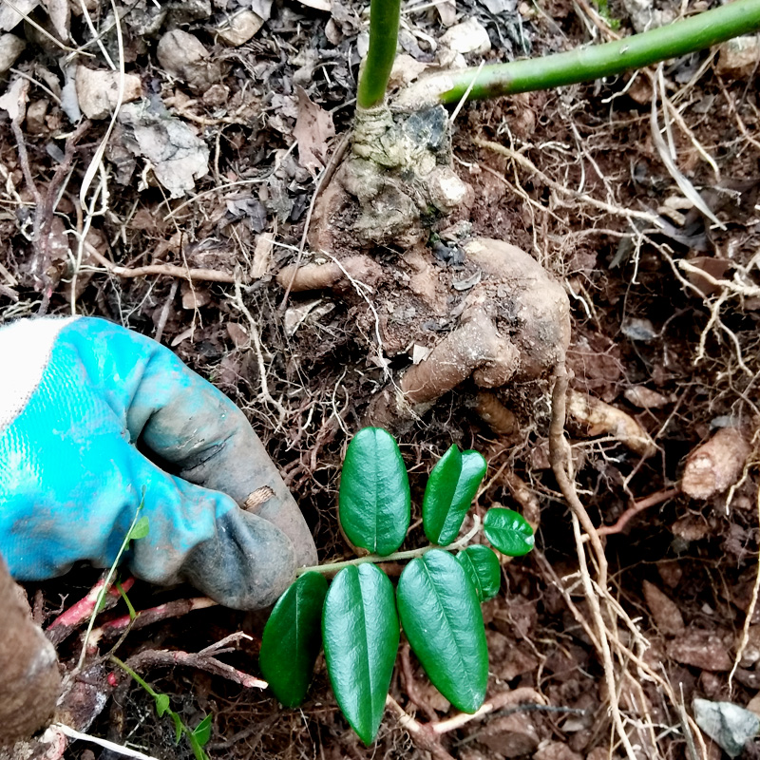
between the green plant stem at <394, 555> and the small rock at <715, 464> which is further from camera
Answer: The small rock.
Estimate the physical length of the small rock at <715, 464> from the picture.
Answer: 3.2 centimeters.
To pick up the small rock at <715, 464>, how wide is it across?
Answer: 2.0 centimeters.
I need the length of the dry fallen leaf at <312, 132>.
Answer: 3.4 centimeters.
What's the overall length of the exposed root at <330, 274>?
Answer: 3.7 centimeters.
